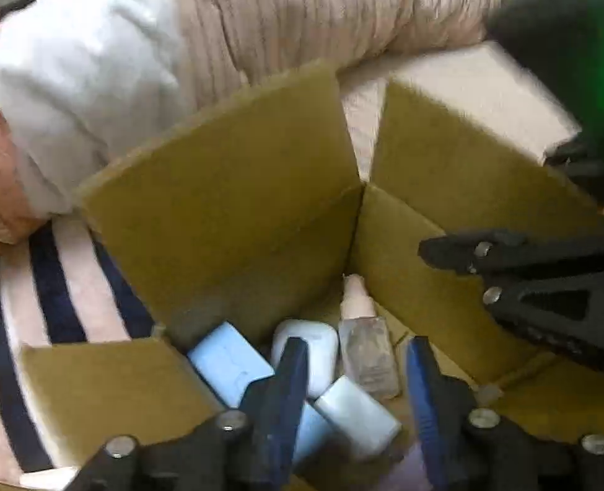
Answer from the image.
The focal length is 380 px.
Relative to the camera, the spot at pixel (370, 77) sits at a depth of 356mm.
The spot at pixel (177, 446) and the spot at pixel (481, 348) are 200mm apart.
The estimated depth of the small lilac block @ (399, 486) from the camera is 174mm.
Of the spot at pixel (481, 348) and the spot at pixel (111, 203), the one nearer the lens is the spot at pixel (111, 203).
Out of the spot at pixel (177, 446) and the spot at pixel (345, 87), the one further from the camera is the spot at pixel (345, 87).
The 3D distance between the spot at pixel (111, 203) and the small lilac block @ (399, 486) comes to 197mm.
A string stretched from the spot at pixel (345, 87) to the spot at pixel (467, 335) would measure 261mm.
